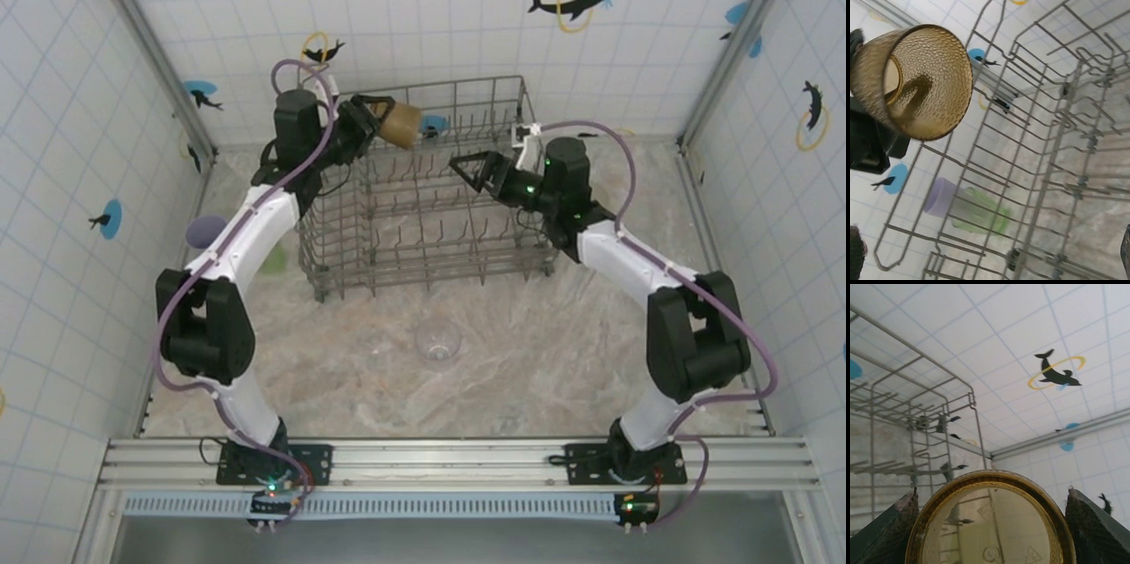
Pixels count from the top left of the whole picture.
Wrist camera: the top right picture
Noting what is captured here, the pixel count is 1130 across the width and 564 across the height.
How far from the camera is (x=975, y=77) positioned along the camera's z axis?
780mm

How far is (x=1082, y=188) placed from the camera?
0.381m

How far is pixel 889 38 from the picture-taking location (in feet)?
0.507

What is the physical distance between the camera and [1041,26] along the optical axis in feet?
1.705

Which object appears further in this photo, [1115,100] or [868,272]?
[868,272]

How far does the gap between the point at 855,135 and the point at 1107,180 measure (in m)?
0.334

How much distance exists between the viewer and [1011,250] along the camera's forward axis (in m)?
0.459

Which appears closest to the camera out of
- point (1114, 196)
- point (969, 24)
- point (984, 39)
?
point (1114, 196)

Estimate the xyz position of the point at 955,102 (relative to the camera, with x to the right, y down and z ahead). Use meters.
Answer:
(-0.025, -0.027, 0.198)

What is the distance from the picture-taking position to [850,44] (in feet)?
0.591

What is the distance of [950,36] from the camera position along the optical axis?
17.9 cm

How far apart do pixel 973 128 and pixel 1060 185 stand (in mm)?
410

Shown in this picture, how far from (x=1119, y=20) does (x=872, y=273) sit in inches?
30.52

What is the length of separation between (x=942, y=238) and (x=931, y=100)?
623 mm

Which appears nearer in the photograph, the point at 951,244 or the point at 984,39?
the point at 951,244

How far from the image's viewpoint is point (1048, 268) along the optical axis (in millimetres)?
399

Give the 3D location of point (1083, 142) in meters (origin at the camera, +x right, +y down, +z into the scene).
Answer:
(0.161, 0.005, 0.463)
